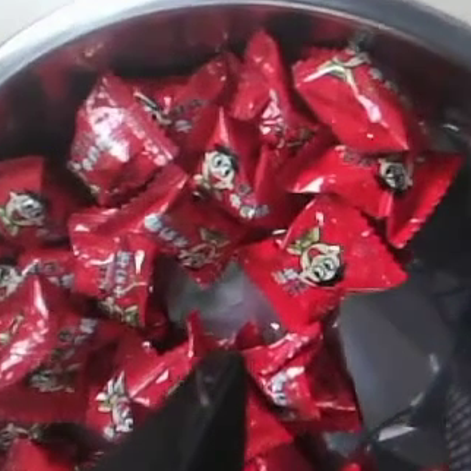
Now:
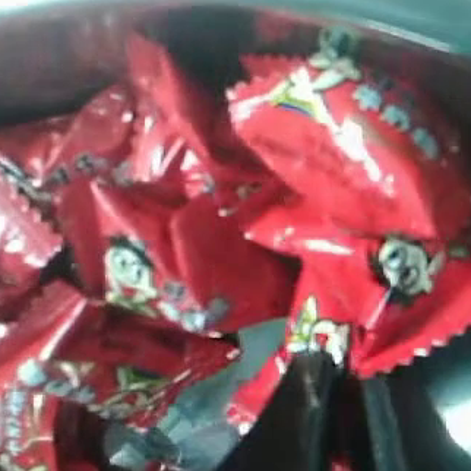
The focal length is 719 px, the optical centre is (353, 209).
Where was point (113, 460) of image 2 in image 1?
[173, 318]
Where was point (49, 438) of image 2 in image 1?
[145, 283]
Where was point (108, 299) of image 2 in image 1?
[202, 187]
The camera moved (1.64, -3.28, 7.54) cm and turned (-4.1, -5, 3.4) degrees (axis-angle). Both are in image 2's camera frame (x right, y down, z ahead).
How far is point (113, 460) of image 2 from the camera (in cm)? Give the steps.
Same point in image 1: (173, 318)
Lens distortion: small
With the camera's turn undone = (173, 318) rotated by (4.1, 5, -3.4) degrees = (245, 273)
Disparity in y = 273 - 460 = -187 px
Pixels from centre = 273 - 209 = 64 px
Depth = (focal length × move down - pixels from centre × move ahead) / disparity = (719 × (-3.28) - 64 × 7.54) / (-187) = (-2358.32 - 482.56) / (-187) = -2840.88 / (-187) = 15.2 cm
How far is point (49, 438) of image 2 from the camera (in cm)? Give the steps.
Same point in image 1: (145, 283)
Lens distortion: small
With the camera's turn undone = (145, 283) rotated by (4.1, 5, -3.4) degrees = (215, 240)
Disparity in y = 240 - 438 = -198 px
Pixels from centre = 240 - 209 = 31 px
Depth = (focal length × move down - pixels from centre × move ahead) / disparity = (719 × (-3.28) - 31 × 7.54) / (-198) = (-2358.32 - 233.74) / (-198) = -2592.06 / (-198) = 13.1 cm
